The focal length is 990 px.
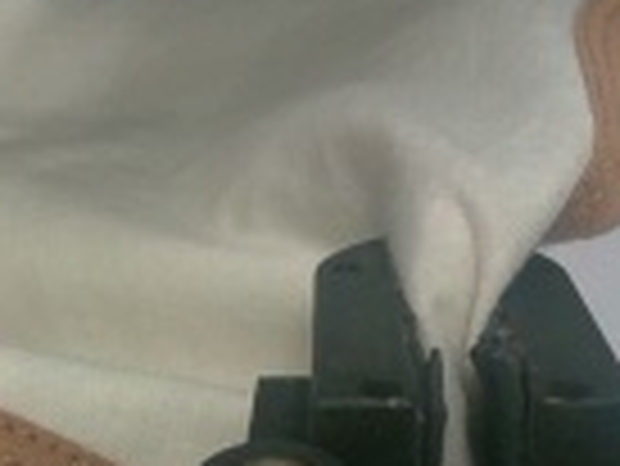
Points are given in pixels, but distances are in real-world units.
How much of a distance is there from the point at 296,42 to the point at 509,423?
0.126 m

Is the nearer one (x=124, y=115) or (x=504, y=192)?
(x=504, y=192)

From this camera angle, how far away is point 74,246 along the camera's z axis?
0.180m

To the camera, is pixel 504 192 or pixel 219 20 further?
pixel 219 20

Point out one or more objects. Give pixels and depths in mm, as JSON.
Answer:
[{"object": "cream garment", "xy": [61, 92], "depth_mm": 206}]

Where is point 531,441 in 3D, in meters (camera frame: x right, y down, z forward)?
(0.018, 0.017, 0.077)

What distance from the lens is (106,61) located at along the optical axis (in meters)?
0.207

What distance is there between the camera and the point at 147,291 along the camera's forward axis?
0.172 m

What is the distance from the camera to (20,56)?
21.3 centimetres

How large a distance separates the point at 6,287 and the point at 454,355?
11.0 centimetres

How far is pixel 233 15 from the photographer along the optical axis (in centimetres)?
20.3

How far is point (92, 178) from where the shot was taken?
186 mm

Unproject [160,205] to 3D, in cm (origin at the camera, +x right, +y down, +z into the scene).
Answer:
(-2.7, -0.5, 17.8)

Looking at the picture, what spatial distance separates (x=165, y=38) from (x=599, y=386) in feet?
0.481

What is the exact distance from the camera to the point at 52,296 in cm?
17.8

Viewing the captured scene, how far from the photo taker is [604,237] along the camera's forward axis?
165mm
